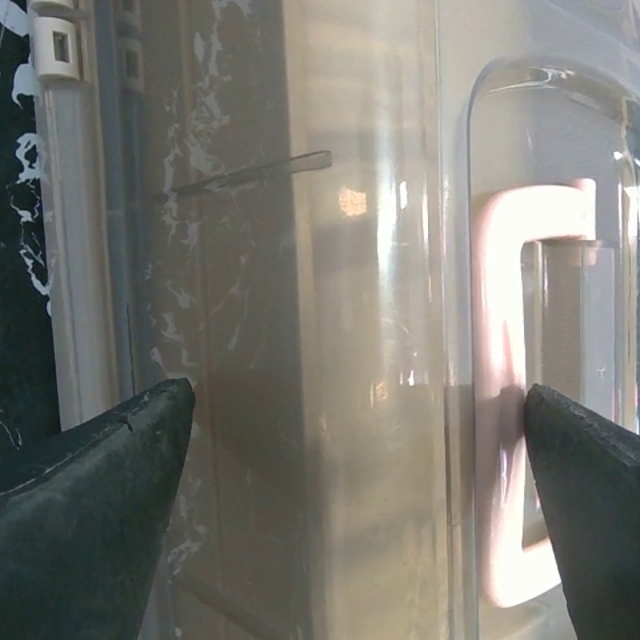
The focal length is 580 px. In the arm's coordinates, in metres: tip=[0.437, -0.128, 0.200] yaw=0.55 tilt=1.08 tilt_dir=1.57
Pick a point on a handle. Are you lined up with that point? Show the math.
Handle: pixel (503, 400)
Where the gripper would land if it went straight down: (355, 394)
Gap right in the image ≈ 0.021 m
Gap up in the image ≈ 0.000 m
Image right, in the arm's axes = (cos(yaw), sin(yaw)) = (cos(0.55), sin(0.55)) = (0.853, 0.523)
Image up, in the arm's axes = (-sin(yaw), cos(yaw)) = (-0.523, 0.853)
Move = gap right × image right + gap up × image up = 0.021 × (0.853, 0.523) + 0.000 × (-0.523, 0.853) = (0.018, 0.011) m
Target = tip + move = (0.437, -0.128) + (0.018, 0.011) = (0.455, -0.117) m
Distance to move = √(0.018² + 0.011²) = 0.021 m
Lined up (within 0.02 m)? 0.021 ≥ 0.02, so no
